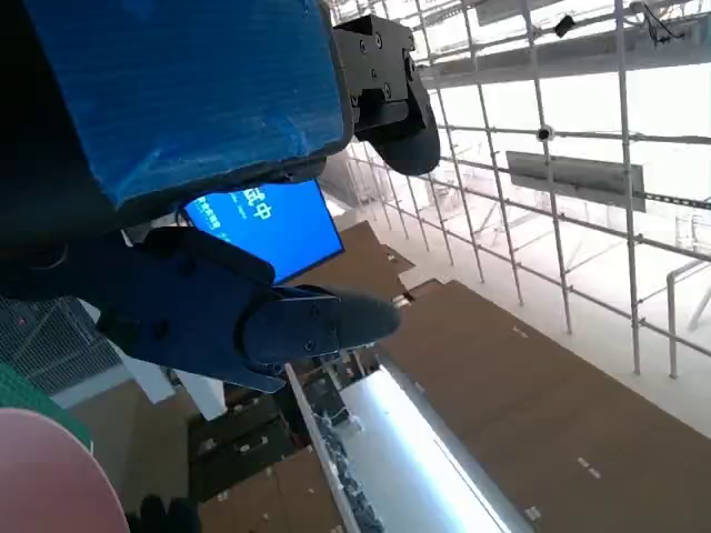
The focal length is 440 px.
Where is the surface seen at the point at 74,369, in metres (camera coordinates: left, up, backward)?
(0.755, -0.271, -1.168)

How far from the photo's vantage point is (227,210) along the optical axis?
3.342 feet

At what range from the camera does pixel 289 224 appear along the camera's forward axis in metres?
1.092

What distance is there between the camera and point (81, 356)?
118.6 centimetres

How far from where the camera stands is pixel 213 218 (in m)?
1.015

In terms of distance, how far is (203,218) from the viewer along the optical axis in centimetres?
100.7

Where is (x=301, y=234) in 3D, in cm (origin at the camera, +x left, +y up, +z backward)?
(13.4, 8.8, -111.6)

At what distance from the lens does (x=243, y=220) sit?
1.042 m

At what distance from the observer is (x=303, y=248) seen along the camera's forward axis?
1130 millimetres

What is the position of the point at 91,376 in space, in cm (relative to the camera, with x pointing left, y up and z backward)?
(70.2, -28.9, -115.6)

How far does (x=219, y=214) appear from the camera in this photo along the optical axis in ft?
3.332

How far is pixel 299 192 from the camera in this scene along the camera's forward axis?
3.516 feet
